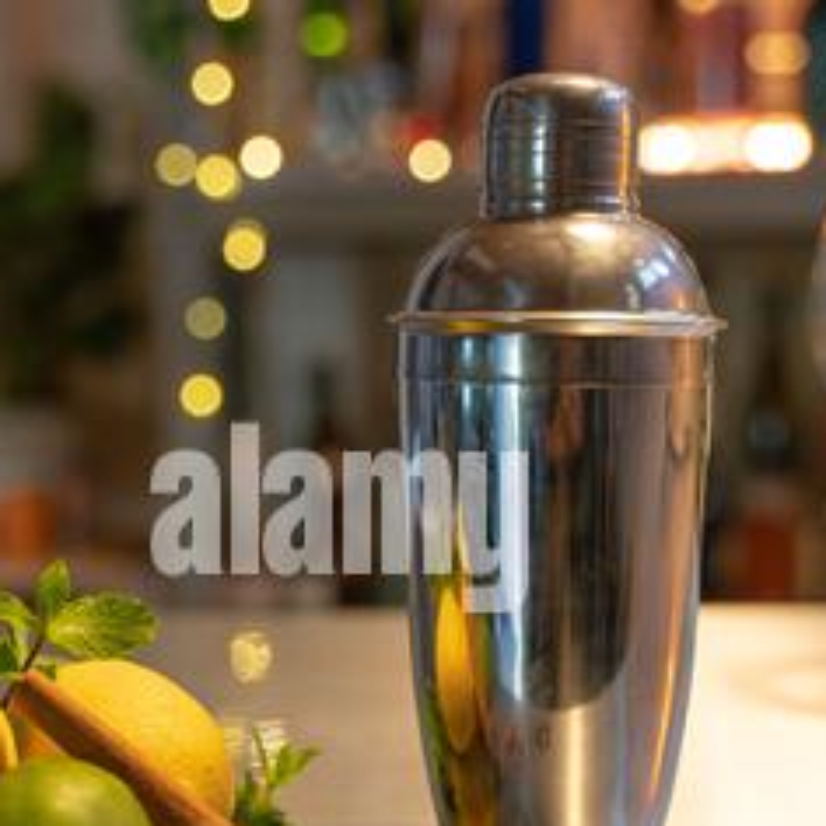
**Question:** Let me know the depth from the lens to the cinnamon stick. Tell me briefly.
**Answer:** Somewhere near 29.5 inches.

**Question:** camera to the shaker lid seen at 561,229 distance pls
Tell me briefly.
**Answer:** I'd say 29.7 inches.

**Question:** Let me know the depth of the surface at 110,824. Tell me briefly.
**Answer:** 27.9 inches, roughly.

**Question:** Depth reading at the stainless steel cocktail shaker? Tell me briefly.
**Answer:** Approximately 30.0 inches.

